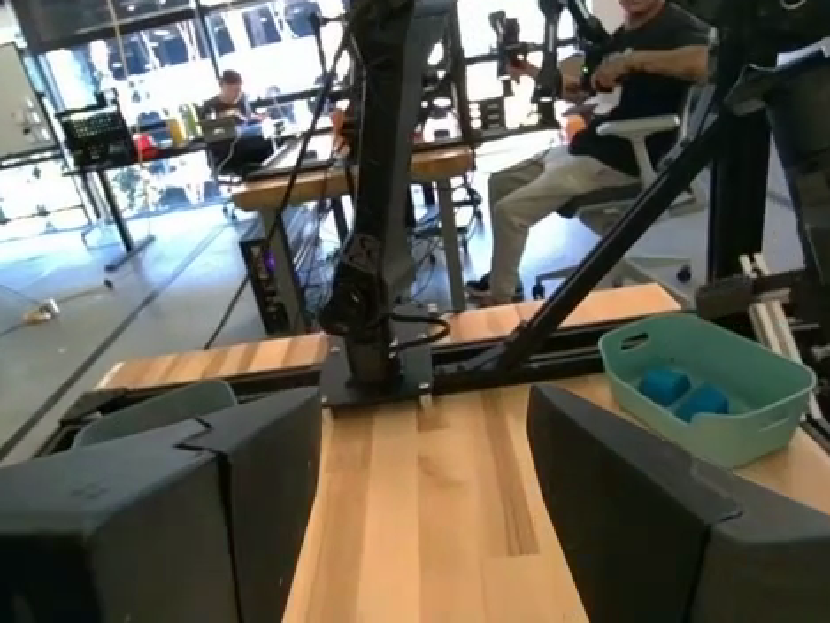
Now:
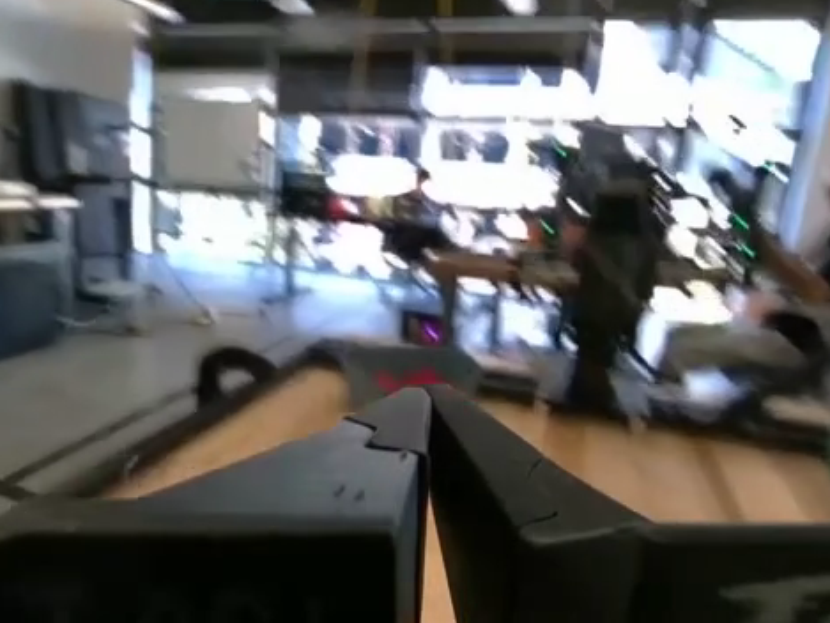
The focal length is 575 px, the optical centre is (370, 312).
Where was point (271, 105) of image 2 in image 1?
[21, 44]
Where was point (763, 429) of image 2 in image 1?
[546, 361]
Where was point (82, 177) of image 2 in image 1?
out of view
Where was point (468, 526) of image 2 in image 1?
on the gripper
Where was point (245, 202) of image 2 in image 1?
[38, 167]
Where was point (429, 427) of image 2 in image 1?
on the gripper
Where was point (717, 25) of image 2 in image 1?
out of view
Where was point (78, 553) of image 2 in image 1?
on the gripper
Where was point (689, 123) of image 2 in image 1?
out of view
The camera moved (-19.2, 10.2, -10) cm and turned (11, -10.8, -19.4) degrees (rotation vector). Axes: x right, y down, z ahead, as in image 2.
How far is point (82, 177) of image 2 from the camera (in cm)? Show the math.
In image 1: out of view, so can't triangulate
Depth ≈ 385.2 cm
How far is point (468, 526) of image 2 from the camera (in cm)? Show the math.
In image 1: it moves with the camera, so can't triangulate
Depth ≈ 7.5 cm
